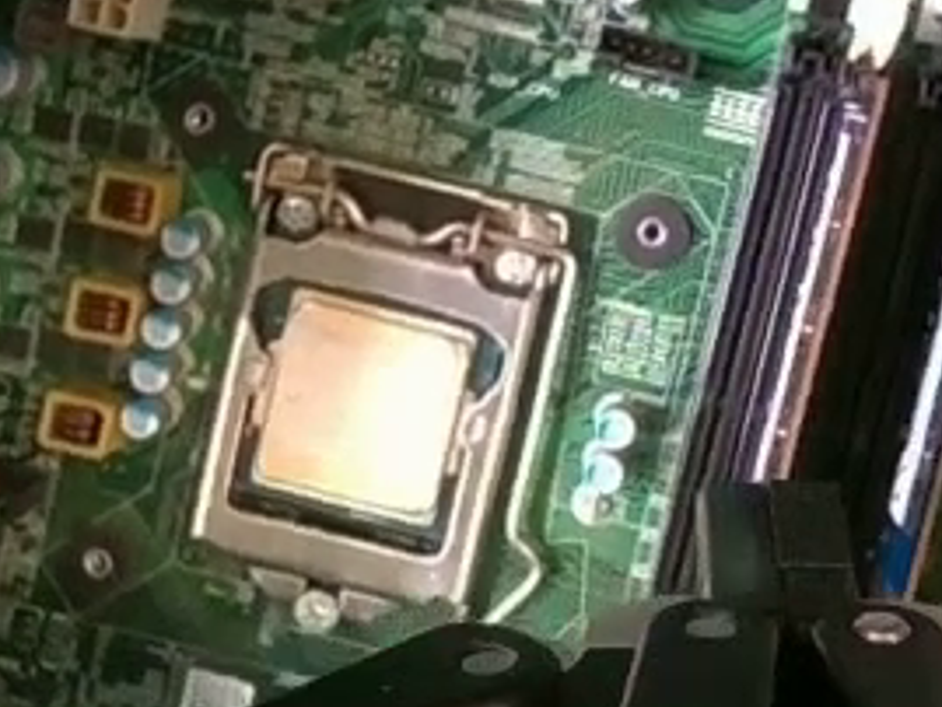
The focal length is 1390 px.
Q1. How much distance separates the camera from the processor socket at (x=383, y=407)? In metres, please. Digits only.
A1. 0.219

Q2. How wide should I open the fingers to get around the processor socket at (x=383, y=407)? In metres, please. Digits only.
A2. 0.049

